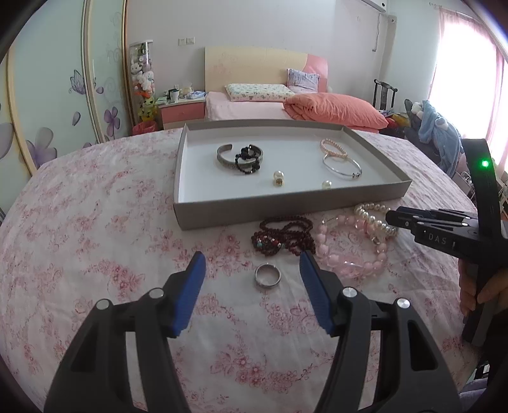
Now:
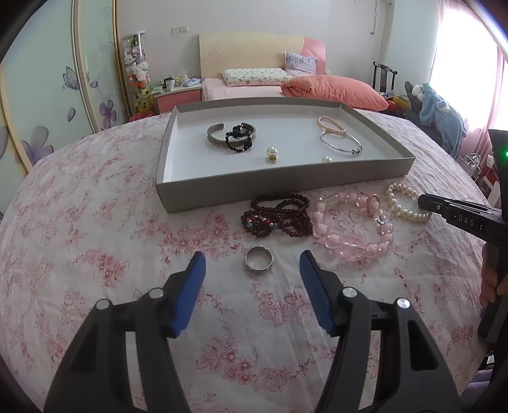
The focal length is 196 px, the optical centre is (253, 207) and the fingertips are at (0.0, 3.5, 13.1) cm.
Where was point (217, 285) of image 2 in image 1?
[230, 298]
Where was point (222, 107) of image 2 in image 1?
[230, 127]
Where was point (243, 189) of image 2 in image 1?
[252, 211]
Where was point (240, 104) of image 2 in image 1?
[247, 125]
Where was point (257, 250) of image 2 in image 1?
[266, 268]
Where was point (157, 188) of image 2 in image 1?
[173, 207]
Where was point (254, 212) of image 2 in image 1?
[263, 233]
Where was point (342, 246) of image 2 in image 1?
[341, 265]
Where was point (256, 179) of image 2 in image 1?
[265, 202]
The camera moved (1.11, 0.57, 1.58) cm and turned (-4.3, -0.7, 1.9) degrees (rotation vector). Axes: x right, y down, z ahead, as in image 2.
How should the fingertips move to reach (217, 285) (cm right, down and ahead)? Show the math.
Same point in image 1: (230, 298)
Lens distortion: small
With the camera's turn undone = (230, 298) rotated by (4.3, 0.7, -1.9) degrees = (236, 281)
Disparity in x = 236 − 217 = 19 px
Pixels from centre = 236 − 253 = -17 px
Depth = (focal length × move right − pixels from centre × move ahead) / disparity = (196 × 1.11 − (-17) × 1.58) / 19 = (217.56 − (-26.86)) / 19 = 244.42 / 19 = 12.9 cm
Right of the camera ≈ -2.5 cm
Down from the camera ≈ 5.5 cm
Offset = (right, down, depth) − fingertips = (-2.5, 5.5, 12.9) − (0.0, 3.5, 13.1) = (-2.5, 2.0, -0.2) cm
Between the fingers? no
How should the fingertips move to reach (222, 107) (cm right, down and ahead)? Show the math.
Same point in image 1: (230, 127)
Lens distortion: too large to triangulate
Estimated depth ≈ 29.3 cm
Right of the camera ≈ -5.1 cm
Down from the camera ≈ -16.7 cm
Offset = (right, down, depth) − fingertips = (-5.1, -16.7, 29.3) − (0.0, 3.5, 13.1) = (-5.1, -20.2, 16.2) cm
Between the fingers? no
